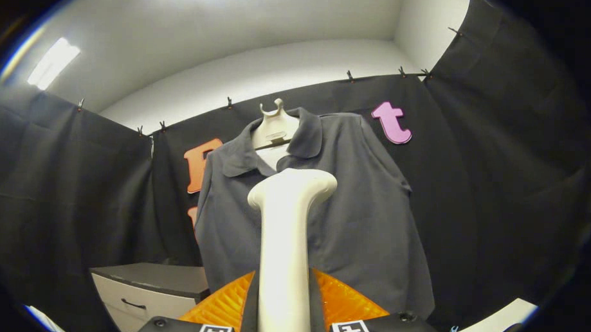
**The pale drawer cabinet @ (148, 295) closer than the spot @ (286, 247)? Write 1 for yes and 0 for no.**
0

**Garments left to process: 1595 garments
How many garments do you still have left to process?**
1595 garments

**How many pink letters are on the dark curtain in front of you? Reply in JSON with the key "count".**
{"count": 1}

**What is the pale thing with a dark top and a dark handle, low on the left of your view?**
It is a drawer cabinet.

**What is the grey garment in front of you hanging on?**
The grey garment is hanging on a pale hanger.

